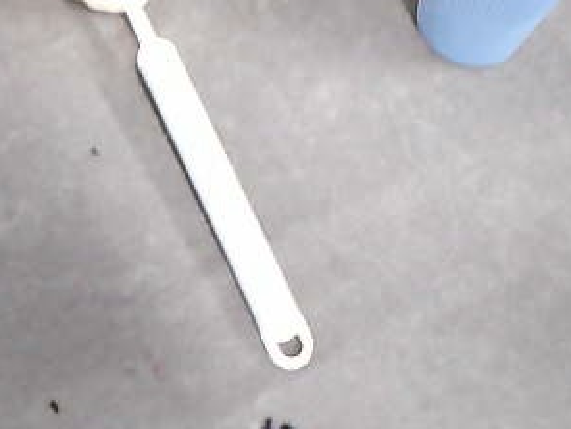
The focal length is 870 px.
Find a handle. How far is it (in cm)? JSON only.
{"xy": [285, 333], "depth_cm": 37.4}
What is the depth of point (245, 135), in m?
0.414
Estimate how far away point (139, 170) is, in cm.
40.0
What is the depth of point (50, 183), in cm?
39.1
